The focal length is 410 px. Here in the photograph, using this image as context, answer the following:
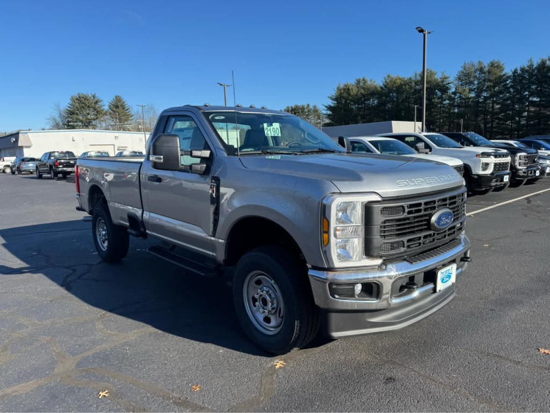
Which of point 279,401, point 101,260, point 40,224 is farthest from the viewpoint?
point 40,224

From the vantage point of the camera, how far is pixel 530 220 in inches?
345

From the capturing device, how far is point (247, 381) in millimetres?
3002

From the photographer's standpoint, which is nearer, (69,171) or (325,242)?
(325,242)

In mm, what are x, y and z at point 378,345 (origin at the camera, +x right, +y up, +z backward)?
(898, -1200, -3520)

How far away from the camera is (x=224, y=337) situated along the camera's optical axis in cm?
371

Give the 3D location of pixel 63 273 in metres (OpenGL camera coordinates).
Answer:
(-2.97, -0.94, -5.73)

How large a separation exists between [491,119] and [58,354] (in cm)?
7017

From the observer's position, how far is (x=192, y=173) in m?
3.98

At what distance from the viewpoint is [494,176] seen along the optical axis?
36.6 feet

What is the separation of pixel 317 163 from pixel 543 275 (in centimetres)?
379

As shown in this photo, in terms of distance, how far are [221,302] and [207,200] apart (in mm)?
1372

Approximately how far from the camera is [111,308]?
176 inches

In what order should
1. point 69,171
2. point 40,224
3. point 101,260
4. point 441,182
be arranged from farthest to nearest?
point 69,171 → point 40,224 → point 101,260 → point 441,182

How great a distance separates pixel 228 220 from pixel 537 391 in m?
2.59

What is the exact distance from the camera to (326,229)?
2.74 meters

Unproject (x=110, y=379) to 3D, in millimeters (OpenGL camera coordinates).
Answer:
(-1235, -1295, -3055)

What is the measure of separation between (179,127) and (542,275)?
482 centimetres

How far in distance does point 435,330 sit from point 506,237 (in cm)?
445

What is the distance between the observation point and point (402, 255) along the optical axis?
298 centimetres

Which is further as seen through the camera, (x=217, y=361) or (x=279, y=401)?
(x=217, y=361)

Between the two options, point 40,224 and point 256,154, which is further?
point 40,224

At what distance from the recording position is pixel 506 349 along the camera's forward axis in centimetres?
336
